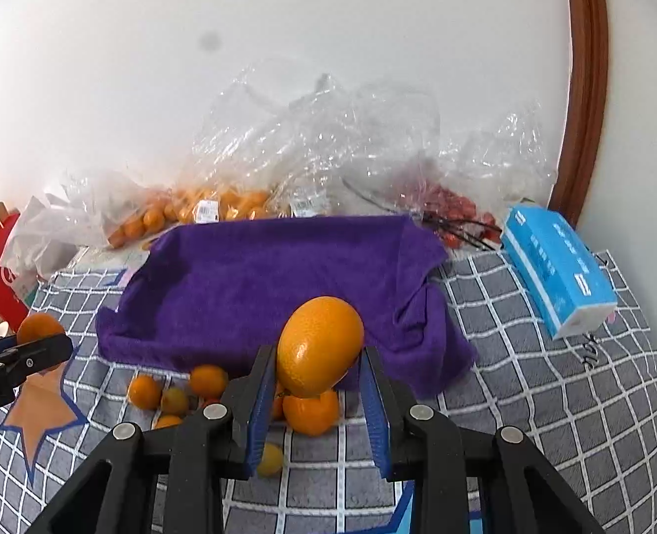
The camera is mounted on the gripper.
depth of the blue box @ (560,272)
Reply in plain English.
The z-distance from the camera to the blue box @ (560,272) is 24.1 cm.

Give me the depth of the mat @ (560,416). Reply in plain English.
The mat @ (560,416) is at a depth of 18.6 cm.

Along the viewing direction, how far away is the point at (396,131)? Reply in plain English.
The scene depth at the point at (396,131) is 30.5 cm.

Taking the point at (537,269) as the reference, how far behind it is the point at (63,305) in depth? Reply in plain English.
Seen from the camera, the point at (63,305) lies further off than the point at (537,269) by about 6.6 cm.

